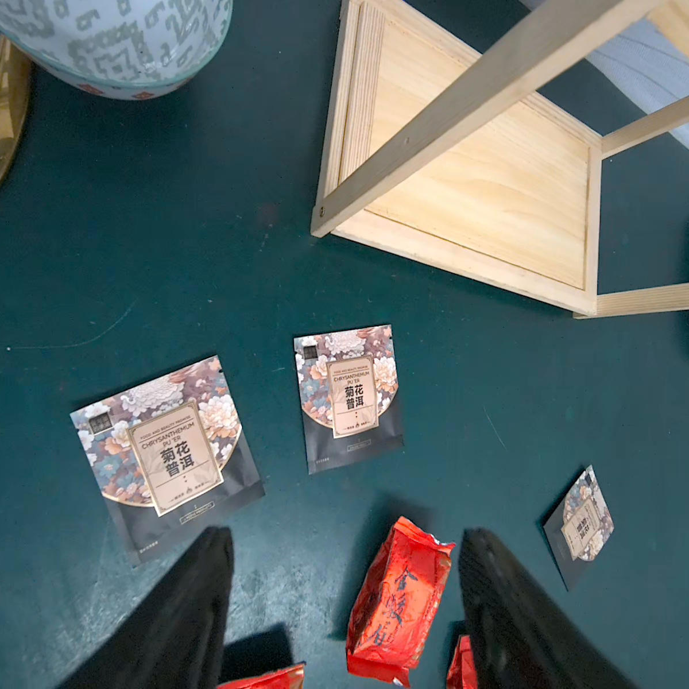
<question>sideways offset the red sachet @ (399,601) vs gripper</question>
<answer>Right by 1.4 inches</answer>
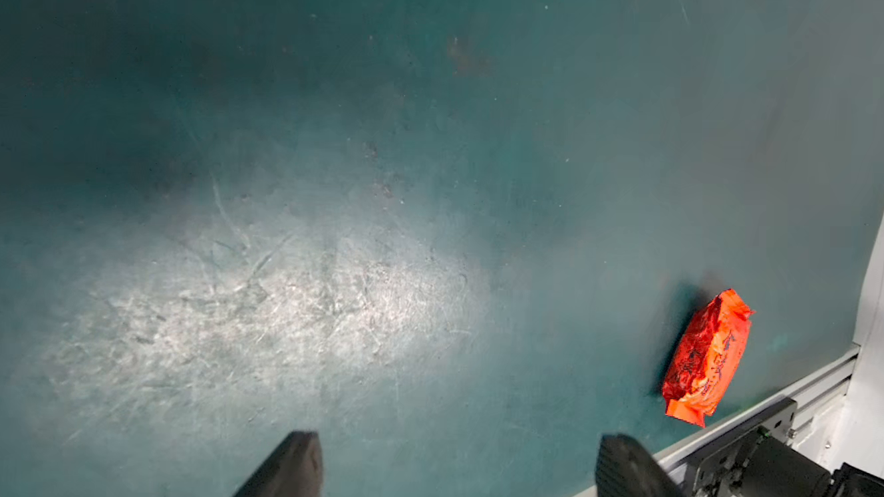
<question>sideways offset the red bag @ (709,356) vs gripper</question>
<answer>Right by 6.9 inches</answer>
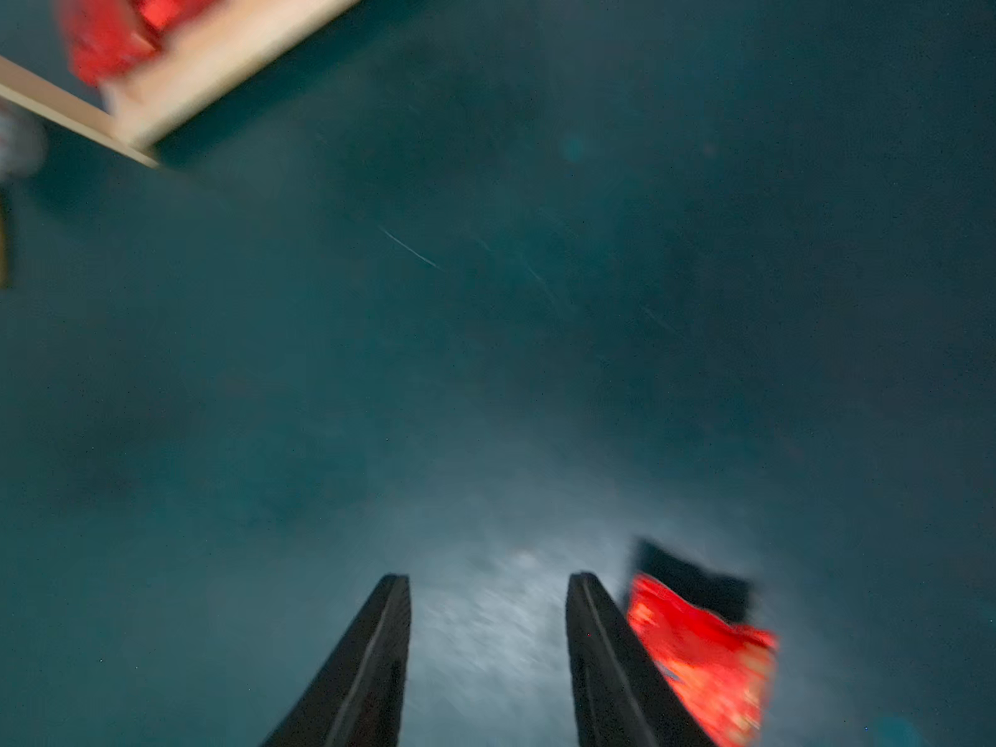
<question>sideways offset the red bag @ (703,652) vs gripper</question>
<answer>Right by 3.6 inches</answer>
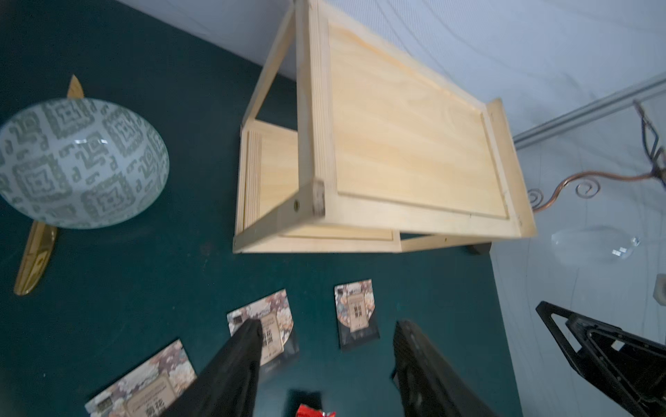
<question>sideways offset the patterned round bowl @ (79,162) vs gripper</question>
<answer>Left by 10.2 inches</answer>
